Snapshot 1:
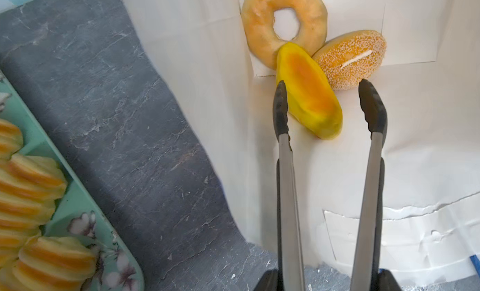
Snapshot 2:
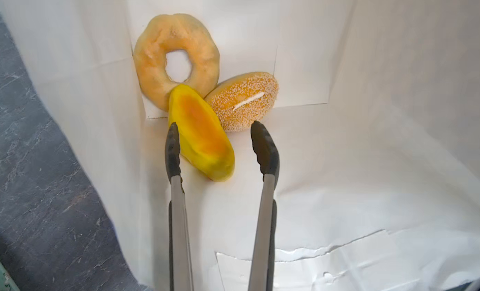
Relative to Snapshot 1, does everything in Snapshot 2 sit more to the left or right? left
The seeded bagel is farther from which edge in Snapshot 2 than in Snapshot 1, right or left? right
